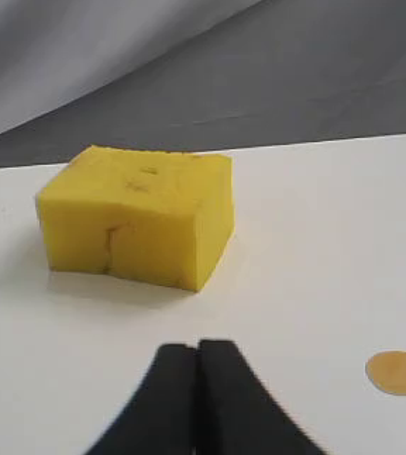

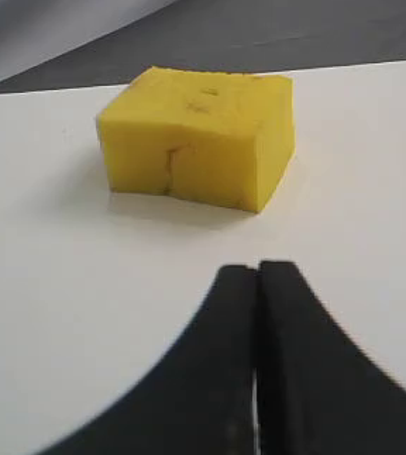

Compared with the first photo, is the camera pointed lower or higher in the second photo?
lower
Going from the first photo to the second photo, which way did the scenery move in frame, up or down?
up
